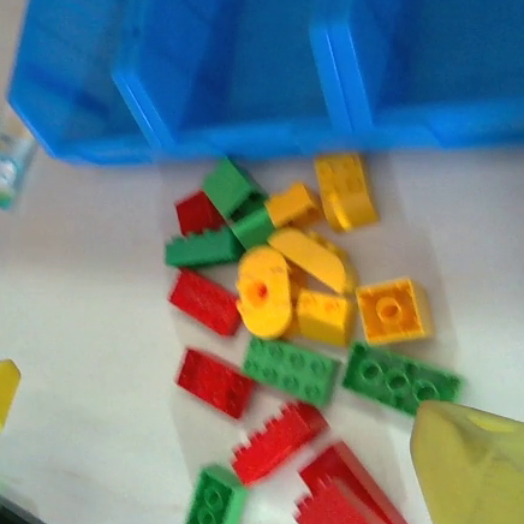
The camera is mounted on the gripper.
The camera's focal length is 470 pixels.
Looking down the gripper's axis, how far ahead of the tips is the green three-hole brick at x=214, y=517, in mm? 143 millimetres in the pointing direction.
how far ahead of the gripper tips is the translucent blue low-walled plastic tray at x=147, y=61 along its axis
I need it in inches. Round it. Around 12 inches to go.
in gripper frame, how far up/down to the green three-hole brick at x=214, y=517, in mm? The gripper's vertical error to the green three-hole brick at x=214, y=517, expressed in its own frame, is 243 millimetres down.
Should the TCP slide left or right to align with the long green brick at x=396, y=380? From what I can see, right.
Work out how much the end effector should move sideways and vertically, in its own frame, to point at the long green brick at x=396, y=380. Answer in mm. To center the long green brick at x=396, y=380 on the tool axis, the gripper moves 116 millimetres to the right and 122 millimetres down.
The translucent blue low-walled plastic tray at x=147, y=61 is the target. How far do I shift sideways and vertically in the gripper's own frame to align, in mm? Move 40 millimetres to the left and 43 millimetres up.
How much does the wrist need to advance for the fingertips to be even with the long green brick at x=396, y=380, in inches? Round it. I'd say 6 inches.
